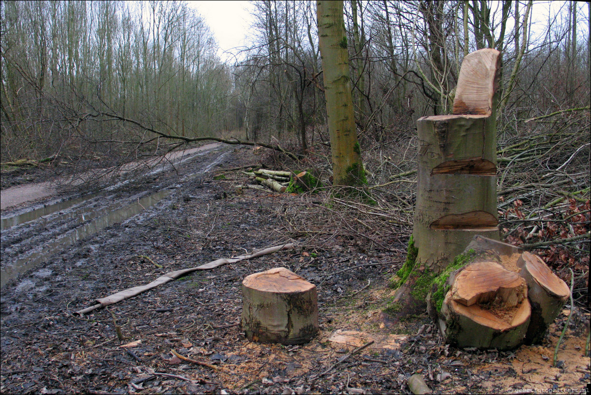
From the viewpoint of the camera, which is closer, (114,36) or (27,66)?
(27,66)

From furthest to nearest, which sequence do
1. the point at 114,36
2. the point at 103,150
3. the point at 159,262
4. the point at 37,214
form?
the point at 114,36 > the point at 103,150 > the point at 37,214 > the point at 159,262

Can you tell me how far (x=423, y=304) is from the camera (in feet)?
9.25

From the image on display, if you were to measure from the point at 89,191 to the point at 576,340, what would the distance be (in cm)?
1062

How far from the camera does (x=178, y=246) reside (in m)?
5.58

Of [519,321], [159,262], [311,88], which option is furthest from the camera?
[311,88]

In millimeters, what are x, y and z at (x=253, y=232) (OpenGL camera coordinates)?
(-669, -559, -6121)

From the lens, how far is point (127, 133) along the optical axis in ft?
30.8

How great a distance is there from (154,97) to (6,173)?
21.6 m

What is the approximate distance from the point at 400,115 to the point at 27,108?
10.2m

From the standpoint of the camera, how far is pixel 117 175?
972 centimetres

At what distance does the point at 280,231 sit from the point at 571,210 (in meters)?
3.65

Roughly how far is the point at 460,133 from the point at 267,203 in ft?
19.3

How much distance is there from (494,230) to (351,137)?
14.5ft

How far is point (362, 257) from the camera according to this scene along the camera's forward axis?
4.64 meters

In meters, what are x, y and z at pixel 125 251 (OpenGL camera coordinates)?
(-2.40, -0.77, -5.35)

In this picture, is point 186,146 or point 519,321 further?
point 186,146

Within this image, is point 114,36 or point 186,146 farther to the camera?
point 114,36

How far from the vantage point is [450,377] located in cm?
207

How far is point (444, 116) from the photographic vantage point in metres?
2.55

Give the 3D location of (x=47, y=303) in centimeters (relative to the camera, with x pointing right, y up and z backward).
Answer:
(-246, -105, -378)

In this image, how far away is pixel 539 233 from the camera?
3561 mm

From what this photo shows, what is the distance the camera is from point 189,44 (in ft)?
121
